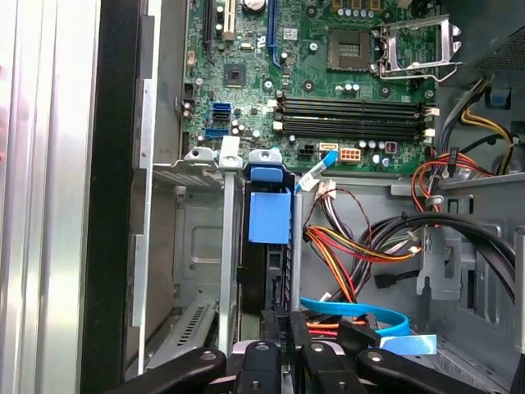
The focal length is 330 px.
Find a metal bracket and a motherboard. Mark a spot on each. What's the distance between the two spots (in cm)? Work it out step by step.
Metal bracket: pixel (389, 32), depth ≈ 31.3 cm
Motherboard: pixel (280, 77), depth ≈ 31.4 cm
Difference in the image plane ≈ 11.5 cm
Depth difference = 31.4 − 31.3 = 0.1 cm
Total distance = √(difference in the image plane² + depth difference²) = √(11.5² + 0.1²) = 11.5 cm
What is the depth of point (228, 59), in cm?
31.3
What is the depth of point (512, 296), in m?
0.195
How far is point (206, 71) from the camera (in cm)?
31.2
